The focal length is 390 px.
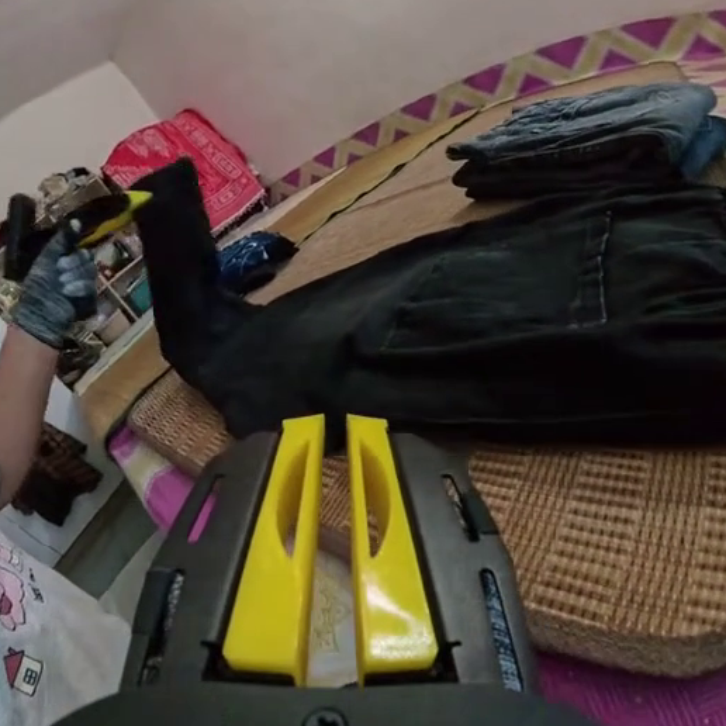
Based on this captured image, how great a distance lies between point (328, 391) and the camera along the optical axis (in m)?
0.360

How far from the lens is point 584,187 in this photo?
433mm

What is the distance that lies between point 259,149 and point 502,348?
347.8 centimetres

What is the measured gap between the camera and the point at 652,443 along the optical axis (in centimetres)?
18.7

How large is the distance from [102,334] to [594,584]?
349.9cm

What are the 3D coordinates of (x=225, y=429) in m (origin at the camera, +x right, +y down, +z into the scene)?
(-0.161, 0.077, 0.442)

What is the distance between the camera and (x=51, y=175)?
2463 mm

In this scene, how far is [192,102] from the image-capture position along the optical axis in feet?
9.619

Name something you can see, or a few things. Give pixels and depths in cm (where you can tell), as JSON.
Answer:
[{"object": "woven mat", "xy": [670, 522], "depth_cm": 15.2}, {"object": "black jeans", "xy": [574, 311]}]

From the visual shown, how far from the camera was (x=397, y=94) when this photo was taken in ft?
7.190

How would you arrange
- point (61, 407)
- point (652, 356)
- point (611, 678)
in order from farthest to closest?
1. point (61, 407)
2. point (652, 356)
3. point (611, 678)

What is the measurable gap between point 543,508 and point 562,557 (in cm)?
3.1

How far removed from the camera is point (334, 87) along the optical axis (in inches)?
92.13

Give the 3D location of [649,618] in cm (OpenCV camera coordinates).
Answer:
(13.0, 10.5, 12.5)

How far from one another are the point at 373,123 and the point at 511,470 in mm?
2762

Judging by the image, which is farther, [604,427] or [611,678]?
[604,427]

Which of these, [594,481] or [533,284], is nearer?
[594,481]

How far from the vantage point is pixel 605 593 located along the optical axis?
0.145 meters
